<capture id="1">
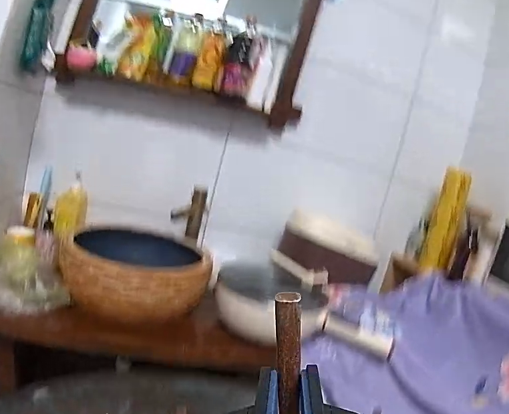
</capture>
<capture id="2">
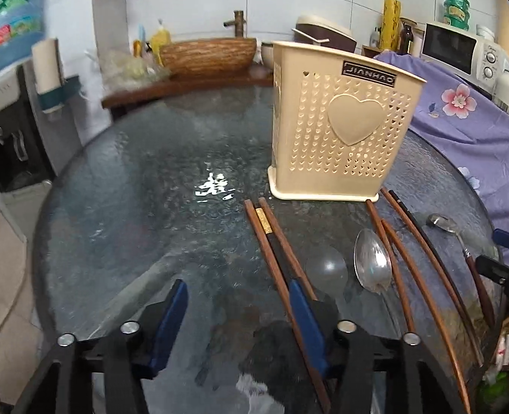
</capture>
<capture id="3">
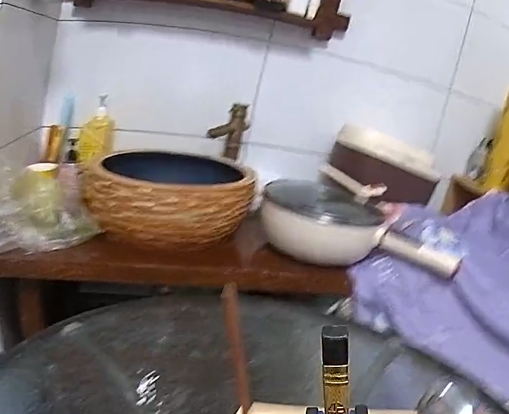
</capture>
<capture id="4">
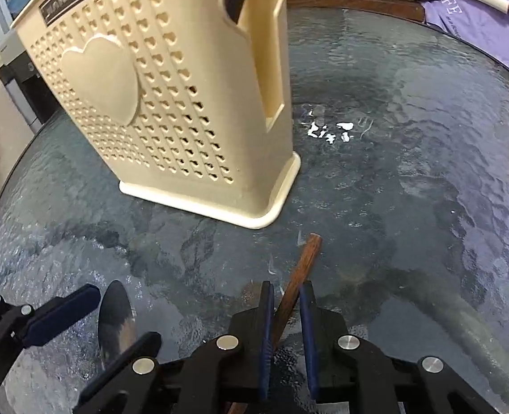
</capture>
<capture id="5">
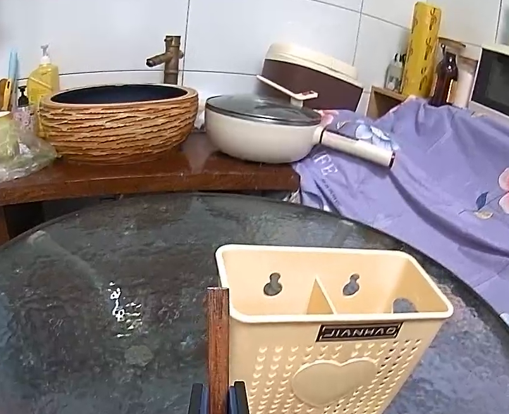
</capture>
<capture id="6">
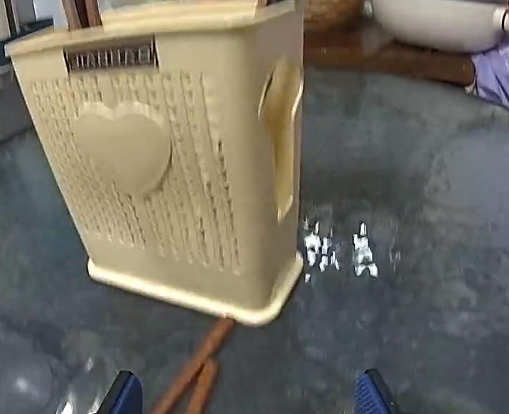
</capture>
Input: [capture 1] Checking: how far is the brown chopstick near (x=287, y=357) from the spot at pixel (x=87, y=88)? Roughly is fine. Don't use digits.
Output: forty-seven inches
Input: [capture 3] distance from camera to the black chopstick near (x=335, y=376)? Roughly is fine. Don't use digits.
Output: four inches
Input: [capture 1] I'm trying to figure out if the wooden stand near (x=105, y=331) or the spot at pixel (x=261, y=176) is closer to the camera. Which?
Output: the wooden stand near (x=105, y=331)
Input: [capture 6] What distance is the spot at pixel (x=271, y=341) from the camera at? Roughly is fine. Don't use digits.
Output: nine inches
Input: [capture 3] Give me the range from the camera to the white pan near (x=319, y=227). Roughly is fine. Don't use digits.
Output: thirty-five inches
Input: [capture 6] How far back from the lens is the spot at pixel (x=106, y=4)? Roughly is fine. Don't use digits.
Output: thirty-four inches
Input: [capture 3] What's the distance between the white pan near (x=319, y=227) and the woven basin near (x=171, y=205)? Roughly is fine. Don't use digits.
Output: twelve inches
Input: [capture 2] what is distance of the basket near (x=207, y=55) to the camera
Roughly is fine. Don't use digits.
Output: twenty-six inches
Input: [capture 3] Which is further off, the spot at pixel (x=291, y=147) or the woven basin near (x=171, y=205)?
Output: the spot at pixel (x=291, y=147)
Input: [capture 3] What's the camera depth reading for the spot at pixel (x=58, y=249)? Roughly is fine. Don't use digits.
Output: thirty-three inches
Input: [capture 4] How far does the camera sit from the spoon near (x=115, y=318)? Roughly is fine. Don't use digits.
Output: six inches
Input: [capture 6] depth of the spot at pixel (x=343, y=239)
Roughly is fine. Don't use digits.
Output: eleven inches
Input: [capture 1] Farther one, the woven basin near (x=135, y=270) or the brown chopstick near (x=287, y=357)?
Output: the woven basin
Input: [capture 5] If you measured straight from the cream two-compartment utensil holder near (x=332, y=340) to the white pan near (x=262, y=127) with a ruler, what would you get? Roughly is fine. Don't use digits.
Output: twenty-seven inches
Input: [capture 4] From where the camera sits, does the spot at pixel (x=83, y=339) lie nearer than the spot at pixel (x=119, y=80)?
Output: no
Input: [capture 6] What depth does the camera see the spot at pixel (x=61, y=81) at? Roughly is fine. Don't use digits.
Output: seven inches
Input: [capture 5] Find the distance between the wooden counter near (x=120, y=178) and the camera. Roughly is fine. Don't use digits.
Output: thirty inches
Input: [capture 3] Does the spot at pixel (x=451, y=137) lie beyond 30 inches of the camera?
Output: yes
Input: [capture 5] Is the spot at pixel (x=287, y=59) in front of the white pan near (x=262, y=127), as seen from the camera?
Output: no
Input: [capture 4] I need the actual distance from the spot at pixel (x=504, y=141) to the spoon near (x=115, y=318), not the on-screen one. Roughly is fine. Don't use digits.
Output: thirteen inches
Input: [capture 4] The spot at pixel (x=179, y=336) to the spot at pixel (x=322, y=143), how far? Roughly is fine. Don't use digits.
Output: six inches
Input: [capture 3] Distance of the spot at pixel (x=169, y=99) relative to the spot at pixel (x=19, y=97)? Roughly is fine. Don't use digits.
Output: sixteen inches
